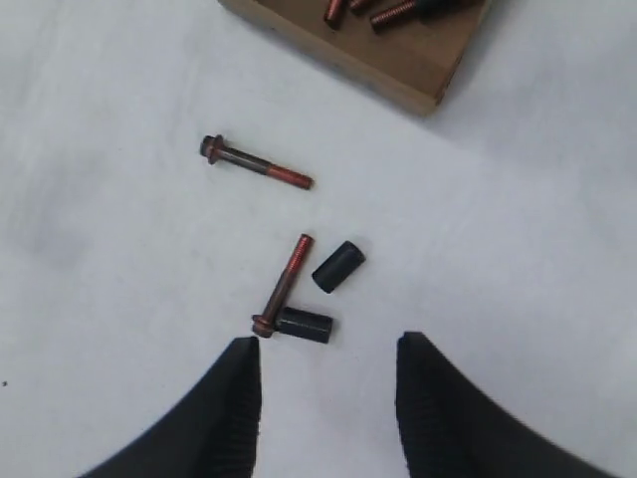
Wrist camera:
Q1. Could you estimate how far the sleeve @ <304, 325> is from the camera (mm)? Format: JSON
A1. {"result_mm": 249}

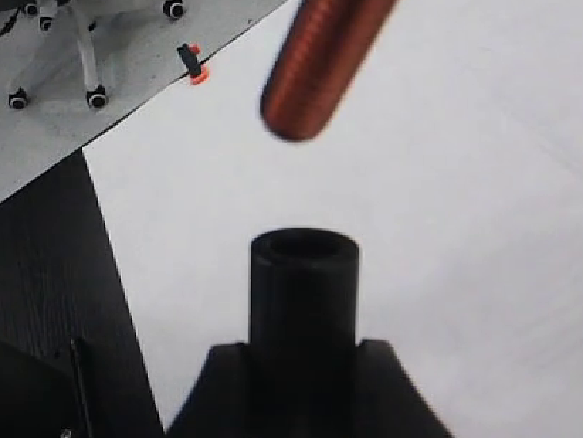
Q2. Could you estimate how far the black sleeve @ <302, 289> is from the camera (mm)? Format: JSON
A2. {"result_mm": 107}

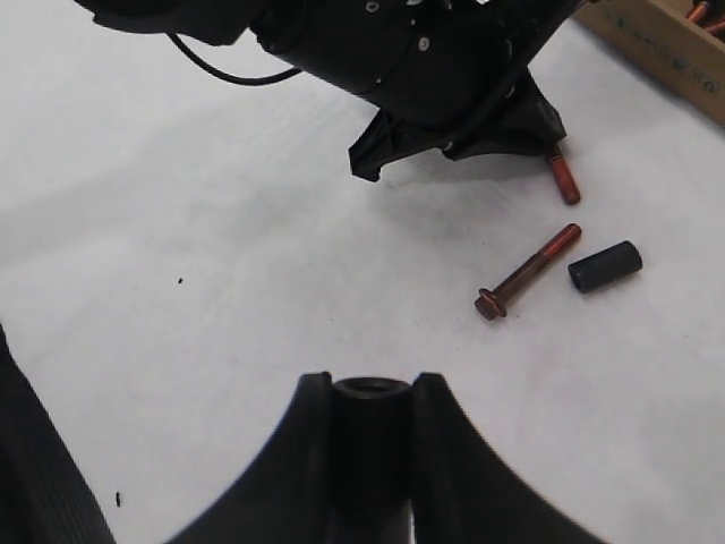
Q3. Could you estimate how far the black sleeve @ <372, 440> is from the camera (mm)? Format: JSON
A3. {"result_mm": 99}

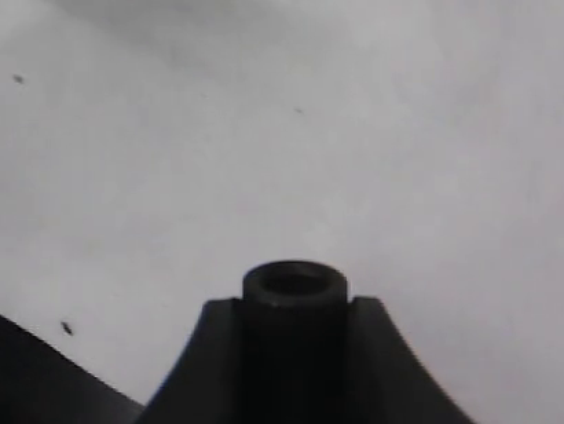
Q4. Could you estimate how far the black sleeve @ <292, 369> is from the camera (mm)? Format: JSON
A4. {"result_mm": 107}

